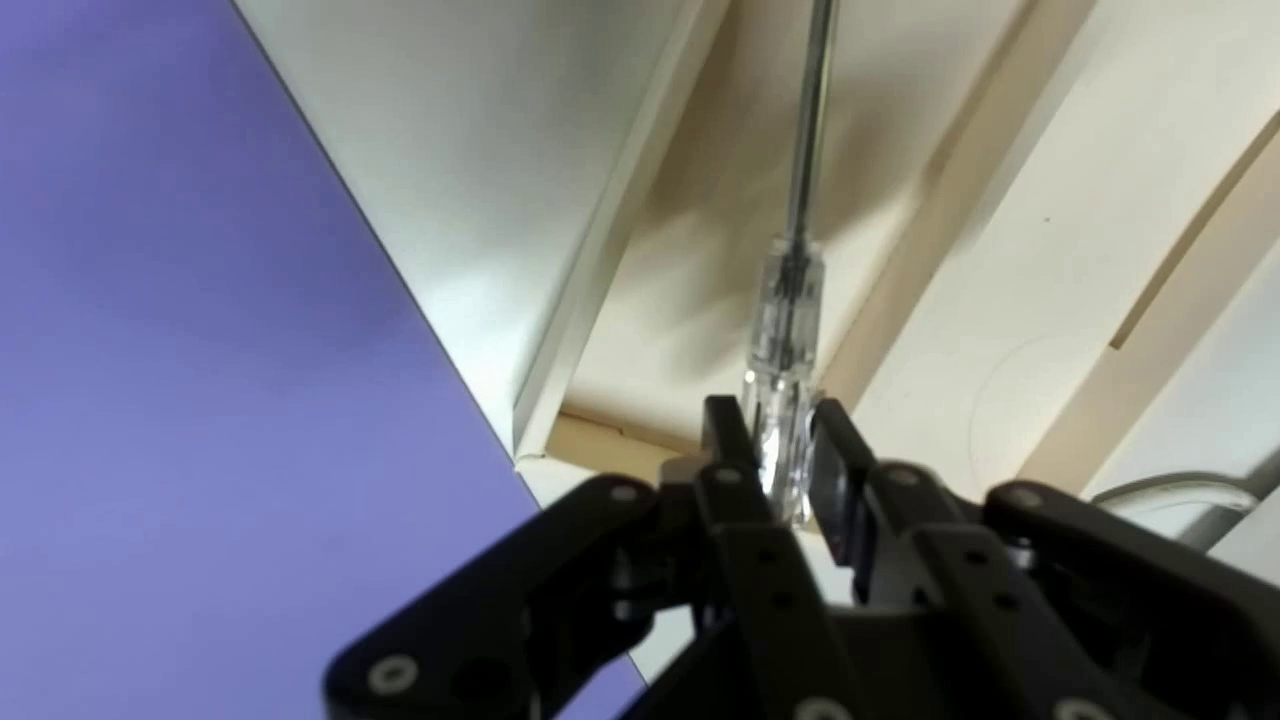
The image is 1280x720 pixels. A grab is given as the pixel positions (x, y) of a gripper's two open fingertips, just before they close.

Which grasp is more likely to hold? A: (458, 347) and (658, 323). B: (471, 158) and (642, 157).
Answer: A

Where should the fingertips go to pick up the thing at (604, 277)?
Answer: [[492, 324], [647, 311]]

